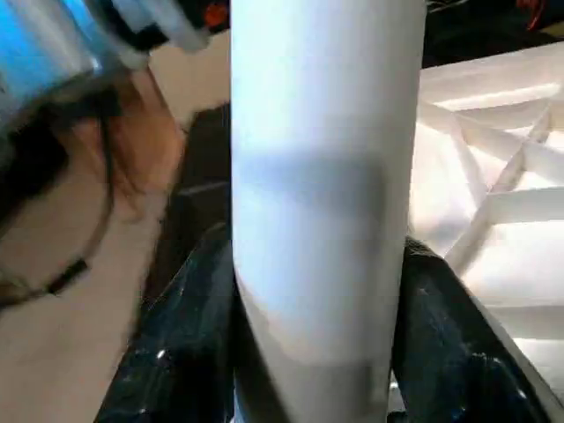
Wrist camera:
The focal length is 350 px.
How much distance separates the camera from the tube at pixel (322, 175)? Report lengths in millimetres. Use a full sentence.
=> The distance between the lens and the tube at pixel (322, 175) is 66 mm.
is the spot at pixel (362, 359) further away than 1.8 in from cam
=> yes
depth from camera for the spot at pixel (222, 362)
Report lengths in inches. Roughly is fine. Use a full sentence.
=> The z-distance from the camera to the spot at pixel (222, 362) is 3 in.
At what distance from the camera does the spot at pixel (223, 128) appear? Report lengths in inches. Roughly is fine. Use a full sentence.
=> The spot at pixel (223, 128) lies at roughly 27 in from the camera.
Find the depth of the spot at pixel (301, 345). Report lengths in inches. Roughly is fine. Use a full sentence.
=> From the viewpoint of this photo, the spot at pixel (301, 345) is 3 in away.
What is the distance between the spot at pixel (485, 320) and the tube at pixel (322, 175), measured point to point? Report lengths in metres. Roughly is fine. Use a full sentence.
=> Going straight from the spot at pixel (485, 320) to the tube at pixel (322, 175) covers 0.04 m.
